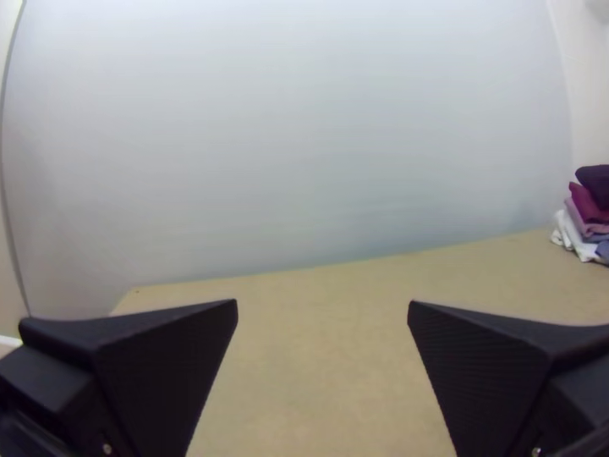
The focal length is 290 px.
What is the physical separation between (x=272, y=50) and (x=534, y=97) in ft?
2.593

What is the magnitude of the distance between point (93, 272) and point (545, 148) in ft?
4.303

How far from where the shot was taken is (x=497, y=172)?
0.670 m

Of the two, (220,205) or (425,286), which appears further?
(220,205)

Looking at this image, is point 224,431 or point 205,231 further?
point 205,231

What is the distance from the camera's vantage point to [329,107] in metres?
0.553

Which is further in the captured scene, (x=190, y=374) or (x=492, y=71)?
(x=492, y=71)

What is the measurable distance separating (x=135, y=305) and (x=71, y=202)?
295 millimetres

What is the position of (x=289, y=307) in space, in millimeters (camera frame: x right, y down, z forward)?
(-22, 111, 402)

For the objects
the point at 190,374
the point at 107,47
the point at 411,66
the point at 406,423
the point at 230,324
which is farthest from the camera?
the point at 411,66

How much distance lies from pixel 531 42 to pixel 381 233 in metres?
0.836

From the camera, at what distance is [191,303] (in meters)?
0.427

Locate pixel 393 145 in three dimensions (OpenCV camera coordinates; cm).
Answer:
(19.3, -18.1, 59.8)

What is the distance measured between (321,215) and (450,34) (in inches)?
22.50

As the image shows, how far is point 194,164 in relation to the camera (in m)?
0.527

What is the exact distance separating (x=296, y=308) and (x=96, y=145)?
50.8 cm

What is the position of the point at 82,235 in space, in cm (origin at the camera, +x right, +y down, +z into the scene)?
(-48.5, 1.3, 50.1)

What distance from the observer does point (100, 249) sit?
517 mm

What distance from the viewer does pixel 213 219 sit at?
55.9cm

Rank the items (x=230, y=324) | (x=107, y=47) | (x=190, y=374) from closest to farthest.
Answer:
(x=190, y=374), (x=230, y=324), (x=107, y=47)

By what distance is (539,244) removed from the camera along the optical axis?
54.4 cm

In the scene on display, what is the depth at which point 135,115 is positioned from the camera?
47.8 centimetres

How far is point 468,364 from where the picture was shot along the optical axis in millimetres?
63
